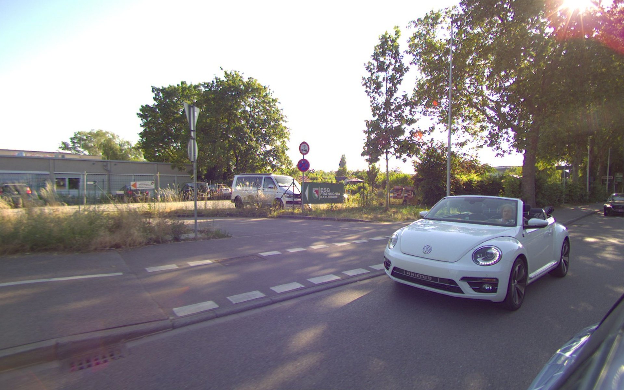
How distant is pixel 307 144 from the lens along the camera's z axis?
48.4ft

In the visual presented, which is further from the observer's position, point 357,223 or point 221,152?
point 221,152

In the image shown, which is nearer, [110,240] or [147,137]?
[110,240]

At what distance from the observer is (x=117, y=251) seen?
20.7 feet

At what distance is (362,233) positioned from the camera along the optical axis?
374 inches

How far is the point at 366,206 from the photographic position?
1752cm

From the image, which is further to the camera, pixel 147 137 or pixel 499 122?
pixel 147 137

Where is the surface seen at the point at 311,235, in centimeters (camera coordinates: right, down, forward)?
(10, 116, 881)

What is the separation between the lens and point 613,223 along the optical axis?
14.4 m

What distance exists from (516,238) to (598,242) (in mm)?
7515

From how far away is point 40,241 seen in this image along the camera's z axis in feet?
19.7

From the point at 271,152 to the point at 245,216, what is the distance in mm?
25470

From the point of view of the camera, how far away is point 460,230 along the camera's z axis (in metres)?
4.49

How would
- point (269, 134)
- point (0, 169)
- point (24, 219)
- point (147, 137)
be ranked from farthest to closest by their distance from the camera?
point (147, 137) > point (269, 134) > point (0, 169) > point (24, 219)

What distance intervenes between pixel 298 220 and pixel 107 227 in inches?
263

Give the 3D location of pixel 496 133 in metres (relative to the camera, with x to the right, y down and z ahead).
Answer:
(11.11, -3.30, 19.00)

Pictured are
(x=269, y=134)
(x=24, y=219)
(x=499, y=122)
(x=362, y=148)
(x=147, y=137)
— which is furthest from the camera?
(x=147, y=137)

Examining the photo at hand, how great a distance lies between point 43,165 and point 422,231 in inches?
1486

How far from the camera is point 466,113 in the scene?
73.5ft

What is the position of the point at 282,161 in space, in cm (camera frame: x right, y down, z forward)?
(-318, -366, 4068)

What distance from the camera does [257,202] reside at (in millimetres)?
15483

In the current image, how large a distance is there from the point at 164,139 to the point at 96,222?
43.6 m

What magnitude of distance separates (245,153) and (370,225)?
27.8 meters
